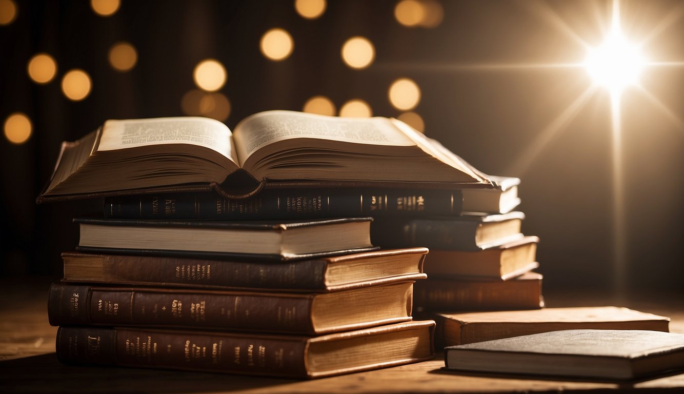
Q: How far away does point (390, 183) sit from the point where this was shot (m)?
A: 0.786 meters.
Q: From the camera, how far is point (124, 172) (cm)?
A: 77.3 centimeters.
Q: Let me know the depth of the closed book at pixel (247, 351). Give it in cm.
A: 72.3 centimeters.
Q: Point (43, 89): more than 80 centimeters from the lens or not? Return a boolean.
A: True
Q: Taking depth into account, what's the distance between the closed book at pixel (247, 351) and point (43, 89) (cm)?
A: 49.0 centimeters.
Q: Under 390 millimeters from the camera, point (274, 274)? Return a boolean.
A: False
